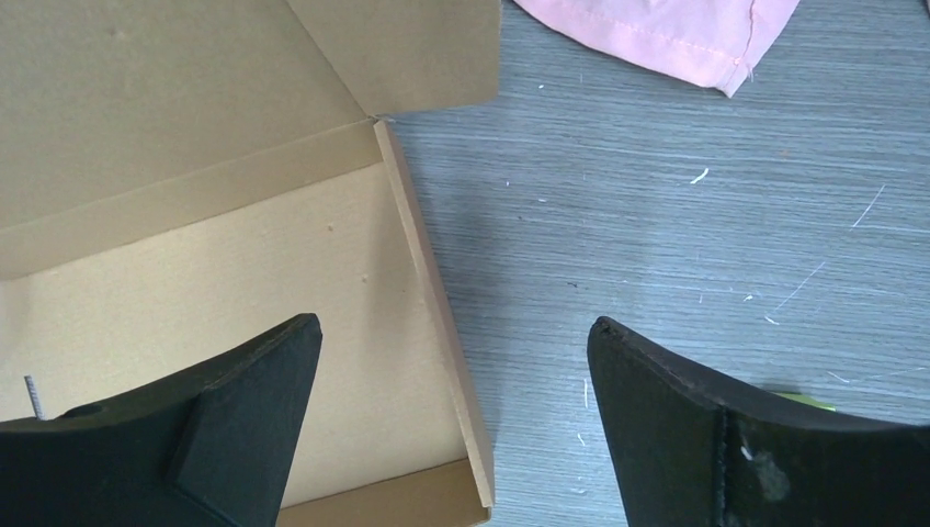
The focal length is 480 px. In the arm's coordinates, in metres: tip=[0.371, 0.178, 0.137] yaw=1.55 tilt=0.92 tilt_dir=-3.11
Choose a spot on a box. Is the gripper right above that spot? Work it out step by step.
Box: pixel (211, 211)
Going straight down, the gripper lands at: (467, 310)
Gap right in the image: about -0.143 m
Gap up in the image: about 0.057 m
Image right, in the arm's axes = (cos(yaw), sin(yaw)) = (cos(1.55), sin(1.55)) = (0.021, 1.000)
Image up, in the arm's axes = (-sin(yaw), cos(yaw)) = (-1.000, 0.021)
Move = gap right * image right + gap up * image up = -0.143 * (0.021, 1.000) + 0.057 * (-1.000, 0.021) = (-0.060, -0.142) m
Target = tip + move = (0.371, 0.178) + (-0.060, -0.142) = (0.311, 0.036) m
Distance to move = sqrt((-0.060)^2 + (-0.142)^2) = 0.154 m
Lined up (within 0.02 m)? 0.154 >= 0.02, so no
